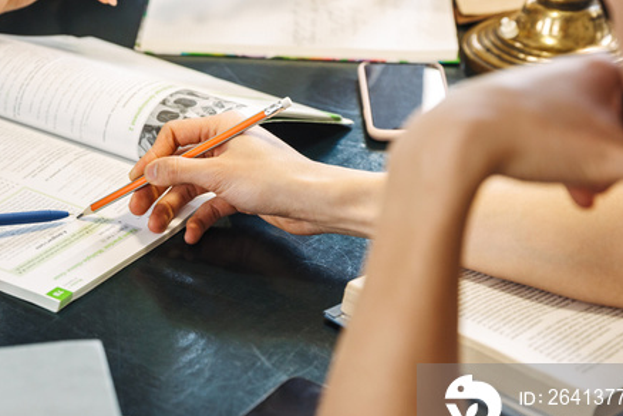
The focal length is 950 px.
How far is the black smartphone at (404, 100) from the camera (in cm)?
124.6
